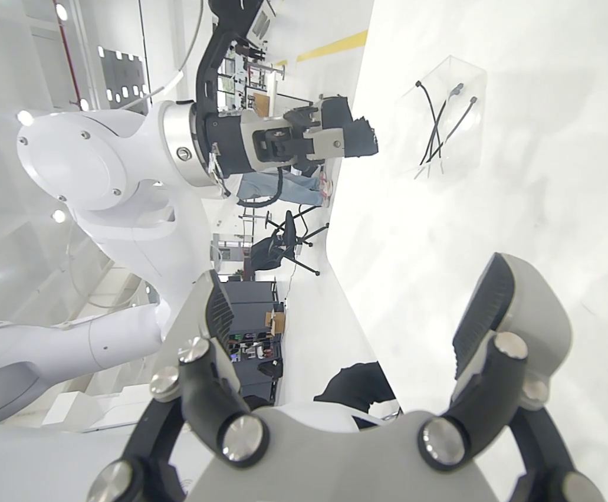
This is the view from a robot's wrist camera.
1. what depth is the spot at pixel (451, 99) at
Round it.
It's 0.26 meters away.
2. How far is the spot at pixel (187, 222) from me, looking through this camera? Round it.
0.30 meters.
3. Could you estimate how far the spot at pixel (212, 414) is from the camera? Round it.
It's about 0.07 meters away.
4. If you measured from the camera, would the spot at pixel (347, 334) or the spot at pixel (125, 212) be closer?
The spot at pixel (125, 212), it seems.
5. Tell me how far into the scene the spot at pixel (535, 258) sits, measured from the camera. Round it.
0.17 meters.
